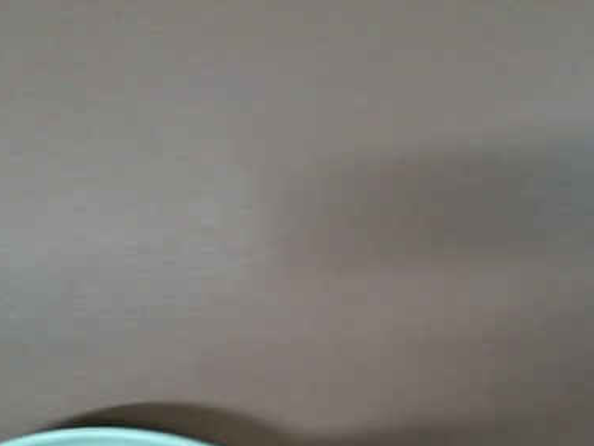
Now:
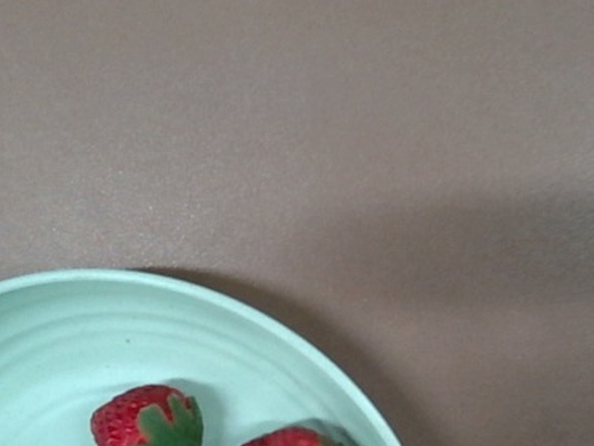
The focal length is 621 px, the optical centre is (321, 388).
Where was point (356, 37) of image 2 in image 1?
[314, 191]
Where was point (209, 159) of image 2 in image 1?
[186, 305]
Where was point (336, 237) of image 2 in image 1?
[307, 368]
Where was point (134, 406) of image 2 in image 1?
out of view
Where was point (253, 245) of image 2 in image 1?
[231, 379]
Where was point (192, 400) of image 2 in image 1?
out of view
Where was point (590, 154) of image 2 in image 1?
[535, 284]
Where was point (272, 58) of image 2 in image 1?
[237, 213]
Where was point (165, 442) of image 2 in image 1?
out of view
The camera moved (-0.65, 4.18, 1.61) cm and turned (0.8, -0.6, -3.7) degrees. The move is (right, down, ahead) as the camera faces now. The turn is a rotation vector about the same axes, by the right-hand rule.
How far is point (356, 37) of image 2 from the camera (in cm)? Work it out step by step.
Same point in image 1: (314, 191)
Lens distortion: small
With the camera's turn undone = (314, 191) rotated by (-0.8, 0.6, 3.7) degrees = (333, 201)
Parallax in y = 201 - 37 = 164 px
Pixels from centre = 201 - 388 = -187 px
Depth = (focal length * move down - pixels from centre * move ahead) / parallax = (621 * 4.18 - (-187) * 1.61) / 164 = (2595.78 - (-301.07)) / 164 = 2896.85 / 164 = 17.7 cm
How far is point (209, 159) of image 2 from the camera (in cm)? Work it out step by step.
Same point in image 1: (186, 305)
Lens distortion: small
With the camera's turn undone = (186, 305) rotated by (-0.8, 0.6, 3.7) degrees = (198, 306)
Parallax in y = 306 - 159 = 147 px
Pixels from centre = 306 - 388 = -82 px
Depth = (focal length * move down - pixels from centre * move ahead) / parallax = (621 * 4.18 - (-82) * 1.61) / 147 = (2595.78 - (-132.02)) / 147 = 2727.8 / 147 = 18.6 cm
